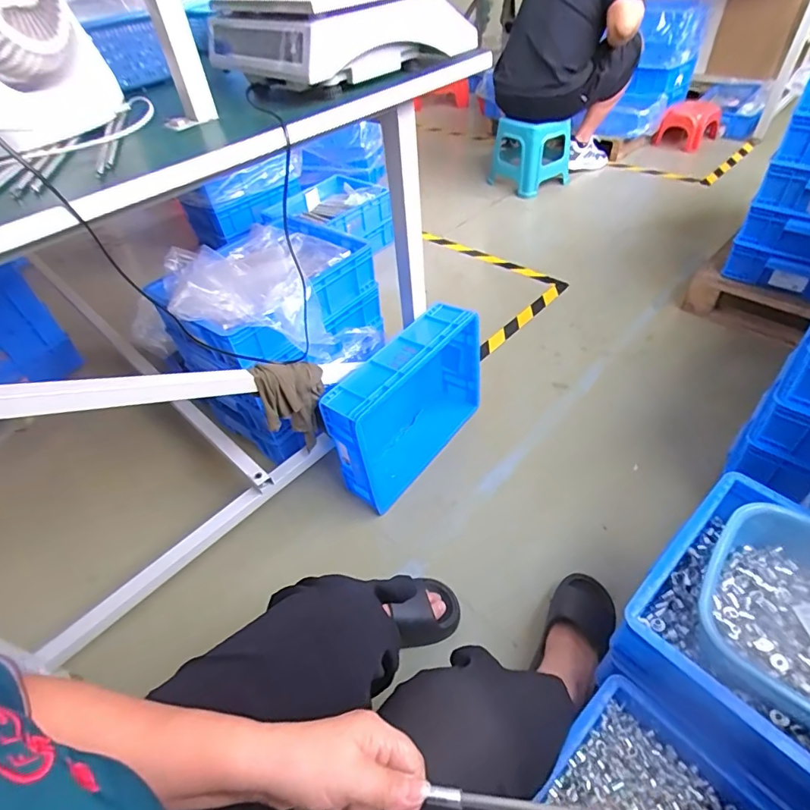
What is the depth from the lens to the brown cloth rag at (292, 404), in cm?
91.8
